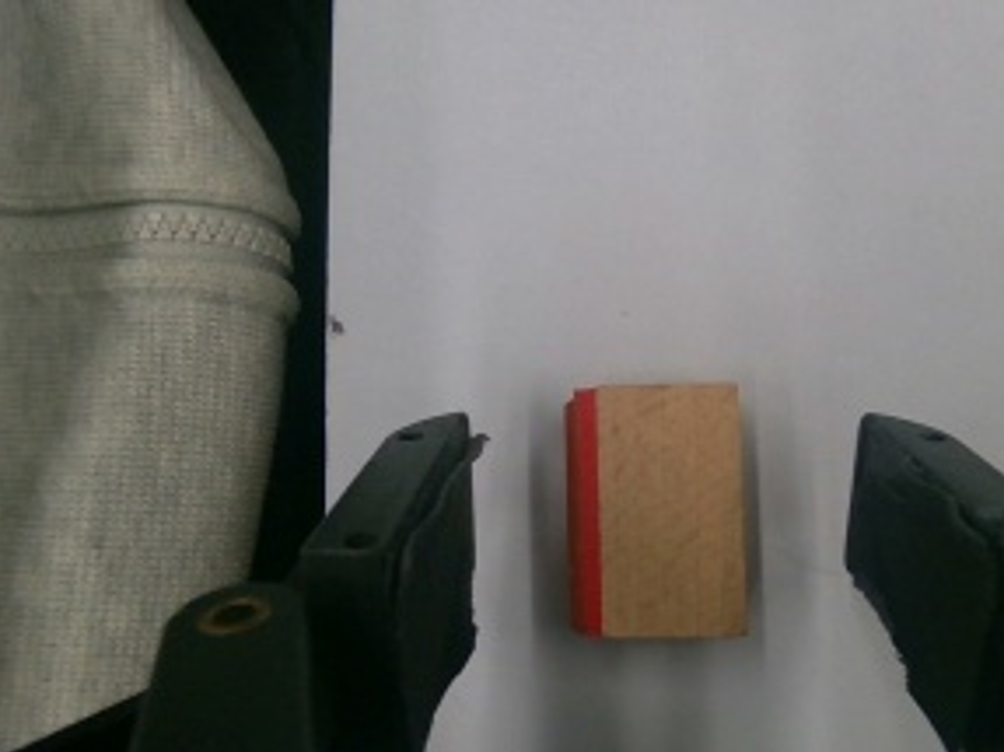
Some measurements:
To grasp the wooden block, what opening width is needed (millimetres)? 24 mm.
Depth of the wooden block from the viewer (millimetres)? 103 mm.
